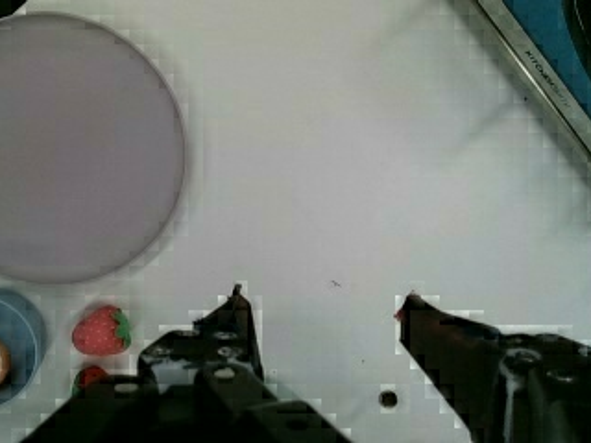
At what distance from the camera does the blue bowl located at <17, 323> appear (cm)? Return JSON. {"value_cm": 53.0}
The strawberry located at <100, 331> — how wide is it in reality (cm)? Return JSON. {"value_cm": 5.3}
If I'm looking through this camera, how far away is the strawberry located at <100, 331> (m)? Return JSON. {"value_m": 0.523}
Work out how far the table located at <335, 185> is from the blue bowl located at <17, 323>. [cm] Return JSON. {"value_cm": 32.5}
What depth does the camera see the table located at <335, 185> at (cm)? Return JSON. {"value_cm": 54.3}
